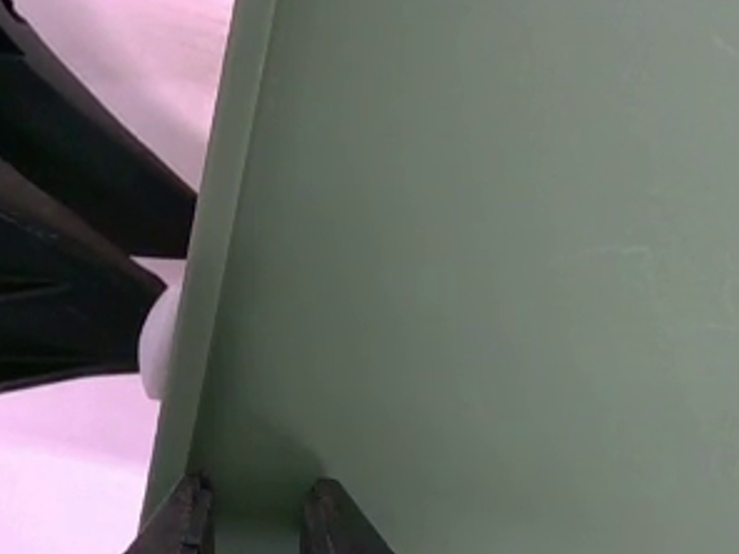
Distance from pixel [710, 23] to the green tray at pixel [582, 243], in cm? about 3.3 cm
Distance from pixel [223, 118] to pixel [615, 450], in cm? about 7.5 cm
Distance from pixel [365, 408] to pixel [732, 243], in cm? about 5.7 cm
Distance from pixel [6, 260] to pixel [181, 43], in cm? about 16.1 cm
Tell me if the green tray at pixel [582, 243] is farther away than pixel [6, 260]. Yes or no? no
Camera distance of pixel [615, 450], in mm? about 149 mm
